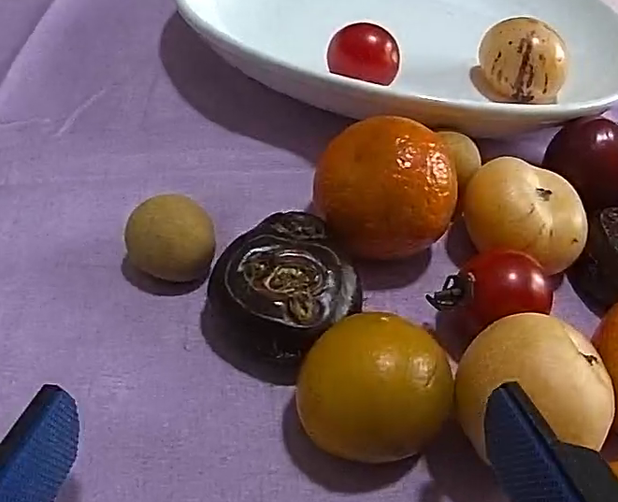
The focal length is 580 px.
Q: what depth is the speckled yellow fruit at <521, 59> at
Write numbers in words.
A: Twenty-four centimetres.
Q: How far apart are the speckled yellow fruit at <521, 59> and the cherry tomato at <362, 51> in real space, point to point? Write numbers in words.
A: Seven centimetres.
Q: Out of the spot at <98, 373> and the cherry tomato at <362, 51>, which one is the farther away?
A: The cherry tomato at <362, 51>.
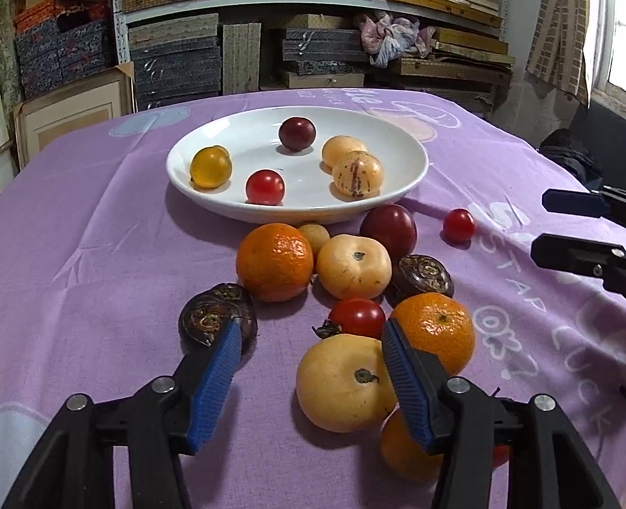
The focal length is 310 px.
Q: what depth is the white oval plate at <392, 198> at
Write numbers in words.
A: Twenty-two centimetres.
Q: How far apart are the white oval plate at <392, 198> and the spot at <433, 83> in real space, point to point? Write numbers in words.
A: One hundred forty centimetres.
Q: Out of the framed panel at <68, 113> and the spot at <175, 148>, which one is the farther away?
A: The framed panel at <68, 113>.
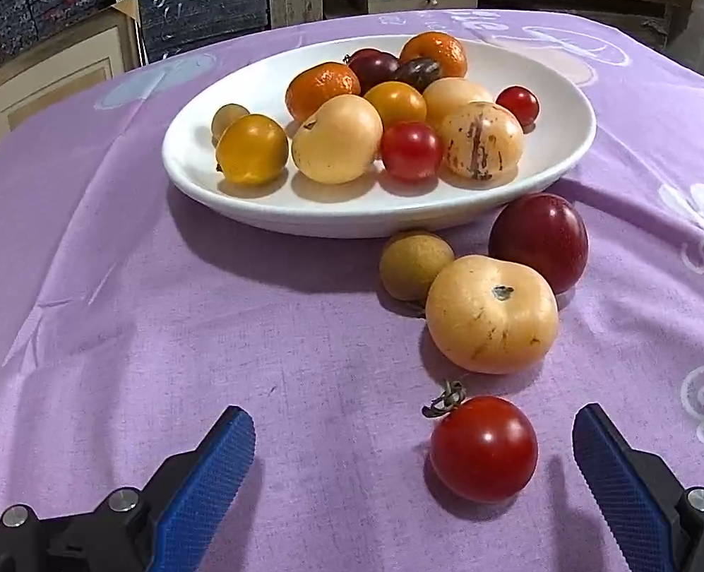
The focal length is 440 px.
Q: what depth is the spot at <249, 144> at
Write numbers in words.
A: Twenty centimetres.
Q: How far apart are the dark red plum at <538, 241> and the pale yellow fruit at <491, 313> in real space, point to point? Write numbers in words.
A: Four centimetres.
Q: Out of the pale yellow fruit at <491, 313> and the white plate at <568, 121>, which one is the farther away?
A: The white plate.
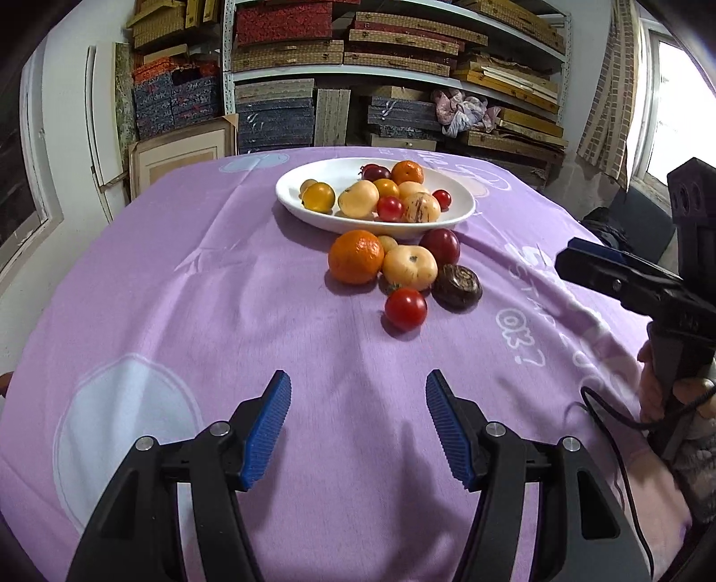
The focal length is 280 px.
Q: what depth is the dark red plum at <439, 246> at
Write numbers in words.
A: Twenty-four centimetres.
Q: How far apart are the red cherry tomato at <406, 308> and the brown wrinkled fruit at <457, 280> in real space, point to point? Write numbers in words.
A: Six centimetres.
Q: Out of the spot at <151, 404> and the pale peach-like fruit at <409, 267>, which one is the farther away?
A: The pale peach-like fruit at <409, 267>.
